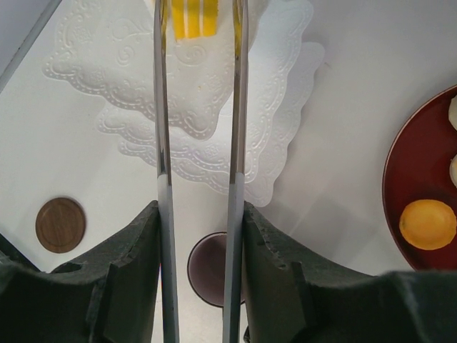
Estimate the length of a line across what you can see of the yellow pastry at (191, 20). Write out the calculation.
Real size: about 3.0 cm
Opposite edges: (172, 20), (216, 20)
Size in the image = 216 - 172 = 44 px
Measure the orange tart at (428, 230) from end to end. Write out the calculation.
Real size: about 6.3 cm
Opposite edges: (428, 199), (428, 250)
Size in the image = 250 - 199 = 51 px
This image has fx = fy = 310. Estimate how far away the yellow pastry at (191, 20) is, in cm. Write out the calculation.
Depth = focal length * real size / size in the image = 310 * 3.0 / 44 = 21.1 cm
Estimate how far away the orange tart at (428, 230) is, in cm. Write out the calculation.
Depth = focal length * real size / size in the image = 310 * 6.3 / 51 = 38.3 cm
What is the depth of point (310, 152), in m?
0.441
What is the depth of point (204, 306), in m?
0.452
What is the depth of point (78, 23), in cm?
23.5
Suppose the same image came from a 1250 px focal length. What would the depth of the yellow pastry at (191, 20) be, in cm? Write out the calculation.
Depth = focal length * real size / size in the image = 1250 * 3.0 / 44 = 85.2 cm
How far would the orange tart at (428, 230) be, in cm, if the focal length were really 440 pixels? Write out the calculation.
Depth = focal length * real size / size in the image = 440 * 6.3 / 51 = 54.4 cm
